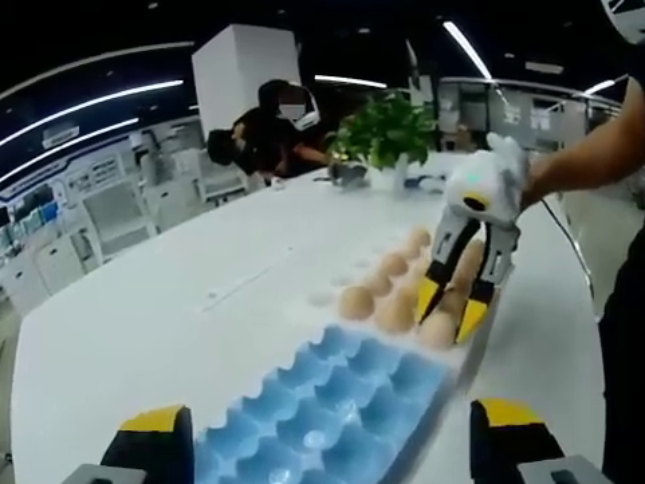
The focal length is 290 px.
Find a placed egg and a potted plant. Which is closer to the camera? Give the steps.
Placed egg: pixel (356, 302), depth: about 32.8 cm
Potted plant: pixel (388, 134), depth: about 76.3 cm
Comparison: 32.8 < 76.3
Answer: placed egg
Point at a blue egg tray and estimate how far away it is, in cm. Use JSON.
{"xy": [298, 453], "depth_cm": 19.2}
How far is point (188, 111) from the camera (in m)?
4.667
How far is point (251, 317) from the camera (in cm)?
40.8
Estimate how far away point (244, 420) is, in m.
0.227
